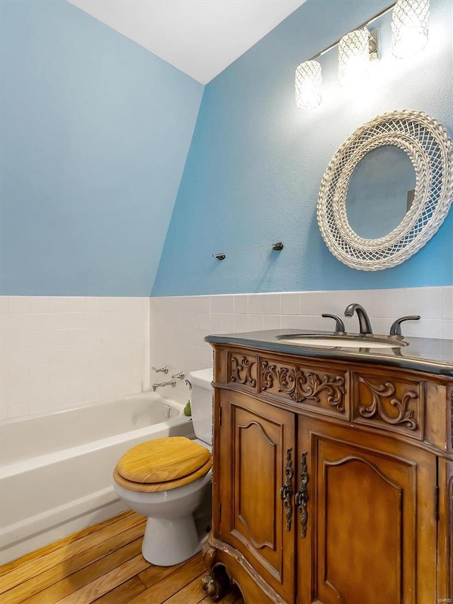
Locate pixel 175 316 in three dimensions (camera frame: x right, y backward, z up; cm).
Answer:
(-42, -256, -12)

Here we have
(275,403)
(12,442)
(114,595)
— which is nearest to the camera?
(275,403)

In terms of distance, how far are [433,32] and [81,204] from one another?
6.52 feet

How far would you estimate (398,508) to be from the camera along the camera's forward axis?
0.70 metres

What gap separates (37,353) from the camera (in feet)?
7.49

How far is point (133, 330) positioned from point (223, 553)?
193cm

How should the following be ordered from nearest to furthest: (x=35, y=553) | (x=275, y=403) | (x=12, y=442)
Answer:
1. (x=275, y=403)
2. (x=35, y=553)
3. (x=12, y=442)

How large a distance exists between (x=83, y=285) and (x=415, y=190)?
2.25m

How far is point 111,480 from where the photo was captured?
1.86 m

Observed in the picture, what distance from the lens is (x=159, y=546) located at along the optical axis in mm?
1468

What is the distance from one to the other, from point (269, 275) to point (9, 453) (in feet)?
6.67

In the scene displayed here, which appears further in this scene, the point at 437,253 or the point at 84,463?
the point at 84,463

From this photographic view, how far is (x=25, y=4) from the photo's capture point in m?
1.41

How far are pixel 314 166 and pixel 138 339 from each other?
6.72 feet

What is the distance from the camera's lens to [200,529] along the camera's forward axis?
1.66 m

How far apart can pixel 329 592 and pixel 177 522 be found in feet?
2.92

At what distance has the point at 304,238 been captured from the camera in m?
1.56

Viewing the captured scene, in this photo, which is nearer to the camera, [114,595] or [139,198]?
[114,595]

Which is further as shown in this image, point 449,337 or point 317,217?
point 317,217

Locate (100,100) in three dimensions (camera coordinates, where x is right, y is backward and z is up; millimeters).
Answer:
(-711, -1777, 1142)

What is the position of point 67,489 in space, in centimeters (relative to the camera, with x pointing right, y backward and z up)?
(-86, -170, -101)

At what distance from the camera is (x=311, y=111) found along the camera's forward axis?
1.51 metres

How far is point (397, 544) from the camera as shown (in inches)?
27.4
